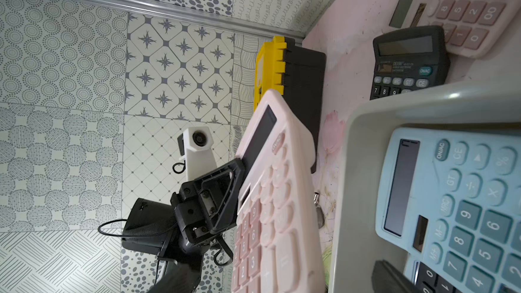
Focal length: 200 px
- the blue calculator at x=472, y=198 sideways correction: Right by 5.9 inches
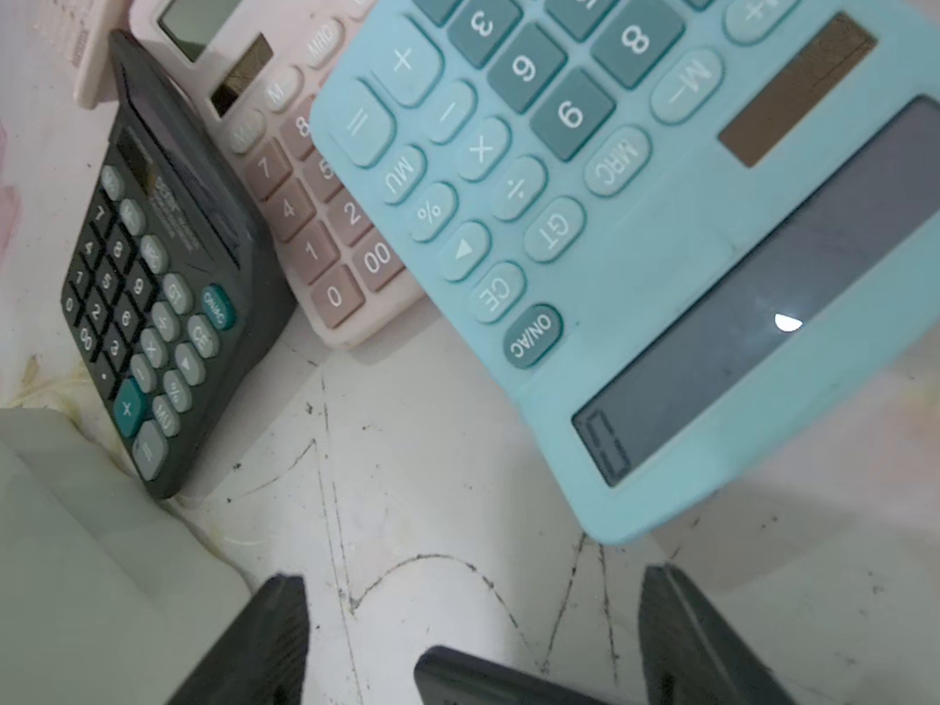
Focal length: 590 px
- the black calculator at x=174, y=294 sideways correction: Left by 4.5 inches
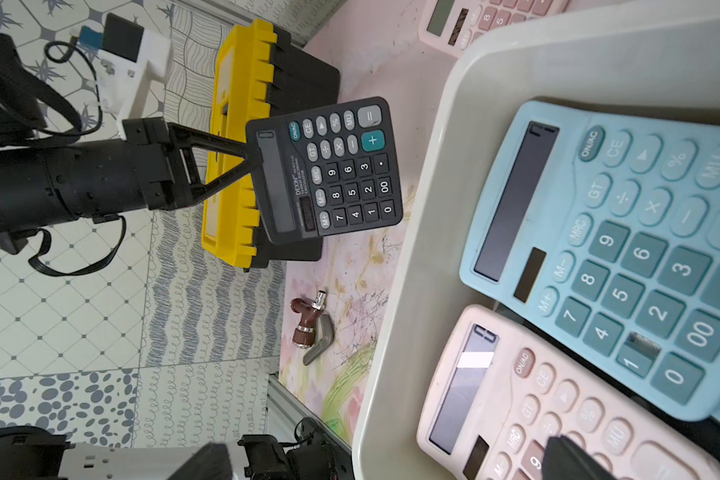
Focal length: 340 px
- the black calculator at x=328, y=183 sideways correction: Left by 2.3 inches
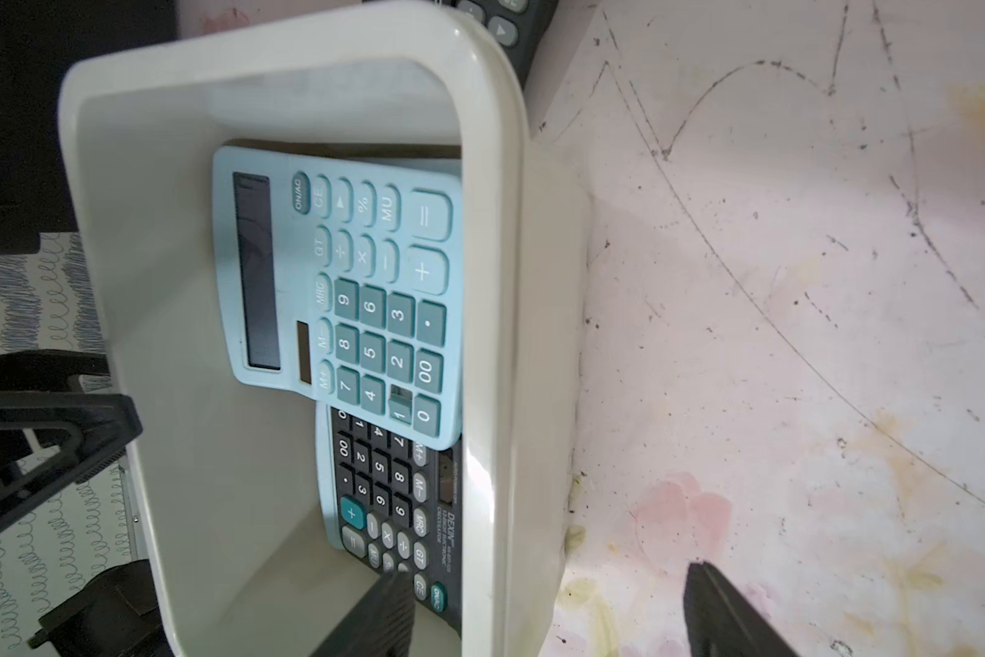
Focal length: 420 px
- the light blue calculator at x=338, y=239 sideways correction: Left by 3.9 inches
